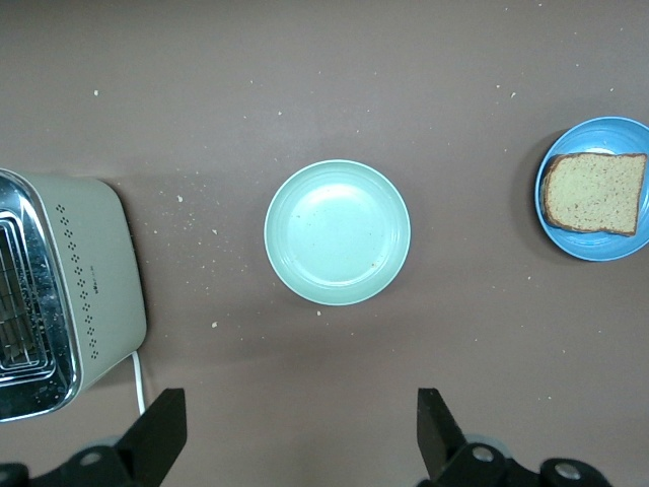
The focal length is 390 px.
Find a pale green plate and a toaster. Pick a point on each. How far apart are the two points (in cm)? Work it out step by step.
Pale green plate: pixel (337, 230), depth ~ 55.2 cm
Toaster: pixel (96, 274), depth ~ 43.9 cm
Offset in the image plane ~ 27.8 cm
Depth offset = 55.2 - 43.9 = 11.3 cm
Straight-line distance = sqrt(offset in the image plane**2 + depth offset**2) = sqrt(27.8**2 + 11.3**2) = 30.0 cm
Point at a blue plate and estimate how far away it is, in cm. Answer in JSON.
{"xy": [599, 246], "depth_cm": 56.0}
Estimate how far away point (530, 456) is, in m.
0.61
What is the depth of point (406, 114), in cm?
54.2
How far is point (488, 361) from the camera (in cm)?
58.7
